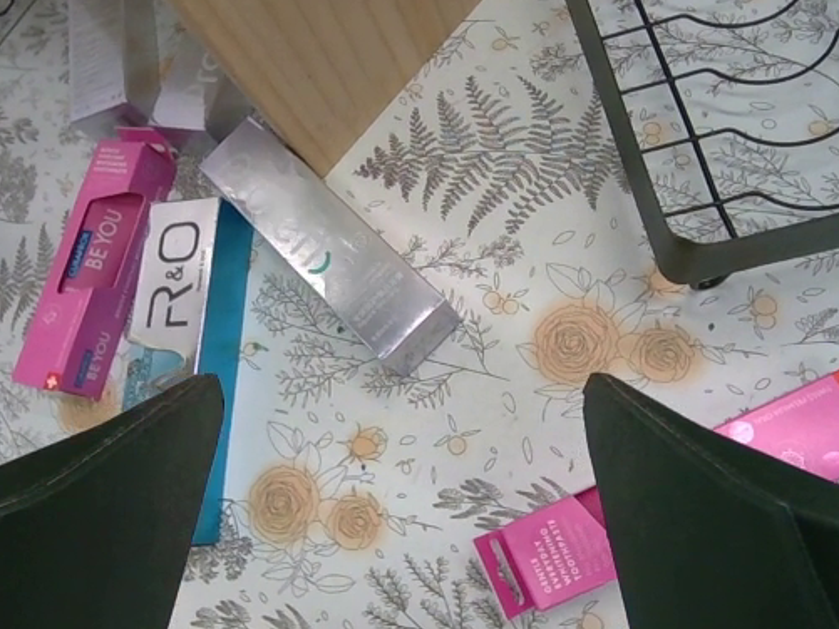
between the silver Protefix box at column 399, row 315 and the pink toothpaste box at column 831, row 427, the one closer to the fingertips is the silver Protefix box.
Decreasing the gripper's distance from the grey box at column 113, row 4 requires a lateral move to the left.
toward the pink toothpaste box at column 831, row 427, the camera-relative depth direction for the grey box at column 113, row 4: closer
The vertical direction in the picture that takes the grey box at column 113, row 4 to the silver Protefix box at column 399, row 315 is down.
